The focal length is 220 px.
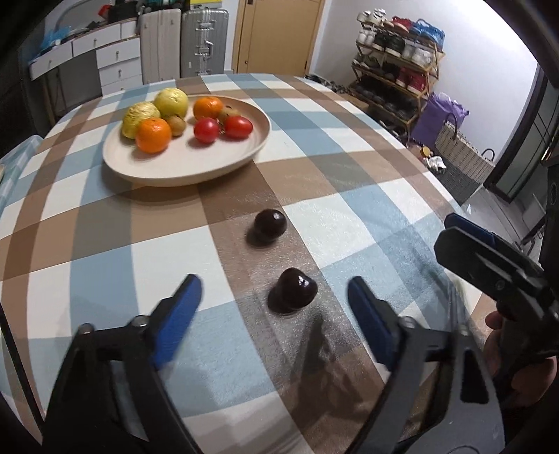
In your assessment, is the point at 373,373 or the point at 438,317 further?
the point at 438,317

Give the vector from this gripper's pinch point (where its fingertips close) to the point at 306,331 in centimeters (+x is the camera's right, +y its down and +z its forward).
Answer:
(2.3, 4.5, 0.7)

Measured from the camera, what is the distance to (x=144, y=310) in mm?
125

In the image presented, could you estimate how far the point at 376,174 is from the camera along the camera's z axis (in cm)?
27.8

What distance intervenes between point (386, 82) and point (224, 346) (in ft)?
6.226

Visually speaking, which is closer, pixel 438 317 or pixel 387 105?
pixel 438 317

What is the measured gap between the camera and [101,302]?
11.7cm

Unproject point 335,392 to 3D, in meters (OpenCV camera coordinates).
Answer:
(0.043, 0.121, 0.109)

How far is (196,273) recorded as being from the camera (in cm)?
15.2

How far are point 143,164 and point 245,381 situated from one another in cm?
24.1

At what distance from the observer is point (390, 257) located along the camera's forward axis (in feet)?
0.622

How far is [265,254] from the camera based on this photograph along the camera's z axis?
0.173 m

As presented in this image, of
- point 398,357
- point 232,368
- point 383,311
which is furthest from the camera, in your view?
point 232,368

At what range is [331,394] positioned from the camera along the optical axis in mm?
108

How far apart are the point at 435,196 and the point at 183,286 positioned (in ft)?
1.220

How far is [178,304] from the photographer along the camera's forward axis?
0.081 meters

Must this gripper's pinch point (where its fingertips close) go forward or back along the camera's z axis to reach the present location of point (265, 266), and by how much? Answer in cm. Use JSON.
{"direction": "forward", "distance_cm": 3.6}

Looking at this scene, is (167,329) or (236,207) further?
(236,207)

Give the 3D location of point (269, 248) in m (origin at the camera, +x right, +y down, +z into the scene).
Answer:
(-0.004, 0.025, 0.177)

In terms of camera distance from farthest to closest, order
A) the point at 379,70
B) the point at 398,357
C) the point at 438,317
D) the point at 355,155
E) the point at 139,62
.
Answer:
the point at 379,70, the point at 139,62, the point at 355,155, the point at 438,317, the point at 398,357

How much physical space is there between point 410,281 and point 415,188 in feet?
0.572

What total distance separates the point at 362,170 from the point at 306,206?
0.402 feet

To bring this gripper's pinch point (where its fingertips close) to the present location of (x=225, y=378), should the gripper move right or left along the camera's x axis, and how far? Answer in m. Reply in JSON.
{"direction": "left", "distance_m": 0.031}

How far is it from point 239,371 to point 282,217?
0.389 feet

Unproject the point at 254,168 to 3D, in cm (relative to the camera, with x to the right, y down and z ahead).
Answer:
(-2.2, -5.7, 23.8)

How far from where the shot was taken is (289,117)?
13.55 inches

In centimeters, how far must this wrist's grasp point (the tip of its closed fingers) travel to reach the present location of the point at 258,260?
4.0
